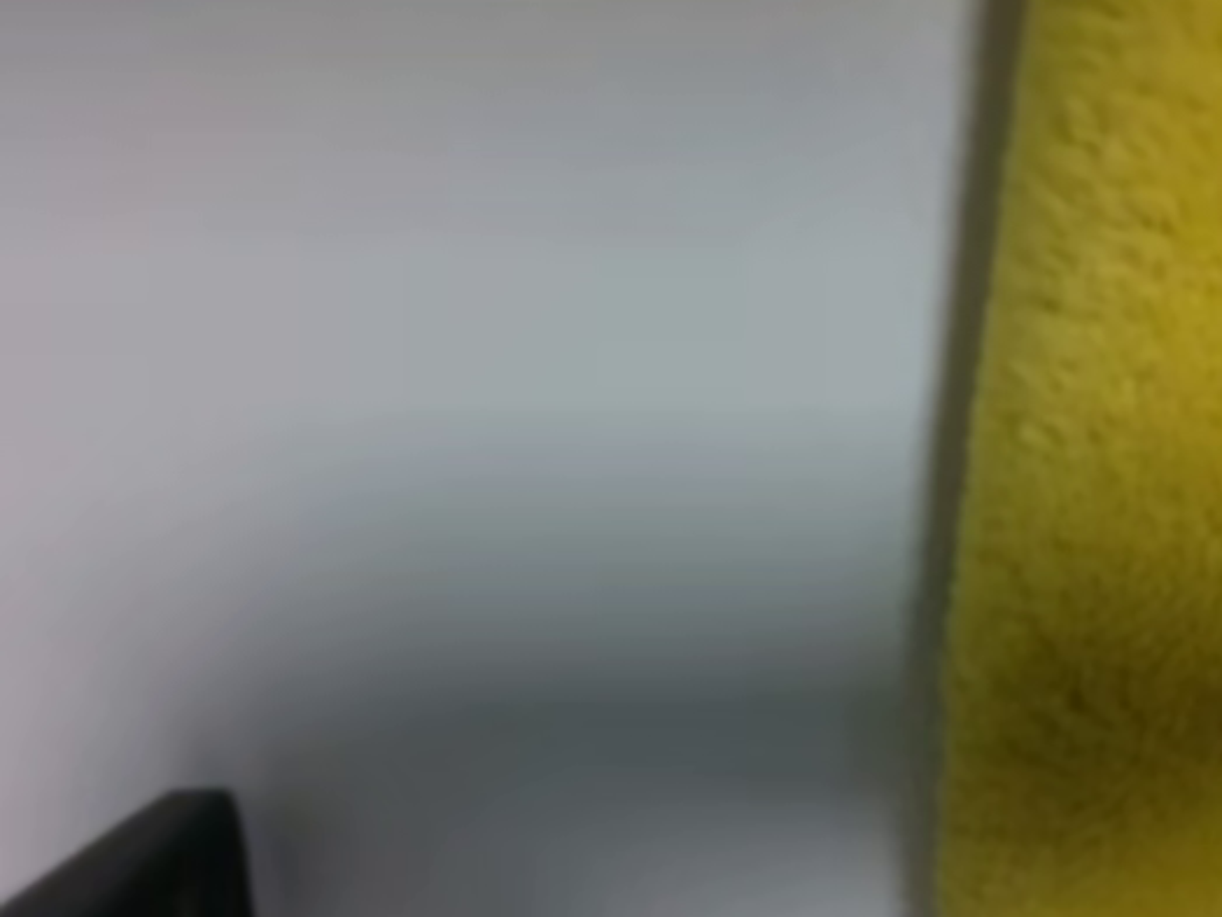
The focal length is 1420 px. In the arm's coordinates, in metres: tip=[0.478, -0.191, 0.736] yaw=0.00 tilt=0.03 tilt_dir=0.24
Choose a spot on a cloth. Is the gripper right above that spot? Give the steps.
Cloth: at (1213, 540)
Spot straight below the gripper: (778, 854)
Offset right in the picture ≈ 0.032 m
Offset up in the picture ≈ 0.031 m
Picture right, in the arm's axes = (cos(yaw), sin(yaw)) = (cos(0.00), sin(0.00)) = (1.000, 0.000)
Picture up, in the arm's axes = (-sin(yaw), cos(yaw)) = (0.000, 1.000)
Move = offset right × picture right + offset up × picture up = 0.032 × (1.000, 0.000) + 0.031 × (0.000, 1.000) = (0.032, 0.031) m
Target = tip + move = (0.478, -0.191) + (0.032, 0.031) = (0.510, -0.160) m
Distance to move = √(0.032² + 0.031²) = 0.045 m
Lined up (within 0.02 m)? 0.045 ≥ 0.02, so no
